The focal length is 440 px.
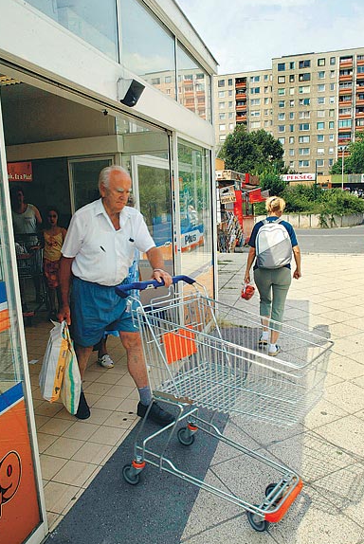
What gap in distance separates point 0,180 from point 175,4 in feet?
11.2

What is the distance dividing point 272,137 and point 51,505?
198ft

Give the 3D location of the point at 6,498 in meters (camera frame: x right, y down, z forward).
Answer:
(-0.83, 1.07, 2.05)

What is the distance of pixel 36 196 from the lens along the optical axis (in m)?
6.88

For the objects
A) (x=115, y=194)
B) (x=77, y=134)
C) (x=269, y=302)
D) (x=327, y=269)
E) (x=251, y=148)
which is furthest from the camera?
(x=251, y=148)

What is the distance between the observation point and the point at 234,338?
538cm

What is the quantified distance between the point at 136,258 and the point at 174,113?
163cm

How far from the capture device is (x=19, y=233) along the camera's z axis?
6.50 meters

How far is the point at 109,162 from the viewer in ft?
19.8

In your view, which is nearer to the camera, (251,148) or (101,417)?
(101,417)

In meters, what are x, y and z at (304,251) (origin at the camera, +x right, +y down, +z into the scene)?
(4.30, -0.71, 15.34)

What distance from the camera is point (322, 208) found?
26960mm

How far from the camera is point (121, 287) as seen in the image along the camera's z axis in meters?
2.77

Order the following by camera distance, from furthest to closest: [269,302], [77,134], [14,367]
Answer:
1. [77,134]
2. [269,302]
3. [14,367]

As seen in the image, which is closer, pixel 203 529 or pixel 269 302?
pixel 203 529

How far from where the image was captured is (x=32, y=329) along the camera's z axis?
606 cm

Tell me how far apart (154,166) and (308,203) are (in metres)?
27.9

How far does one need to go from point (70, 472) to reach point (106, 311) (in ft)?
3.69

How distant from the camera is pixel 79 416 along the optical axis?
361cm

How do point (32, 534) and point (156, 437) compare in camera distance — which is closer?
point (32, 534)

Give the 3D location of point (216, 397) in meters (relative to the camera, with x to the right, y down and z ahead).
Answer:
(0.20, 0.74, 2.57)

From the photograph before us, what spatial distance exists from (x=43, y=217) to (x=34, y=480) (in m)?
5.23

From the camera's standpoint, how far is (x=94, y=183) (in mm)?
6324
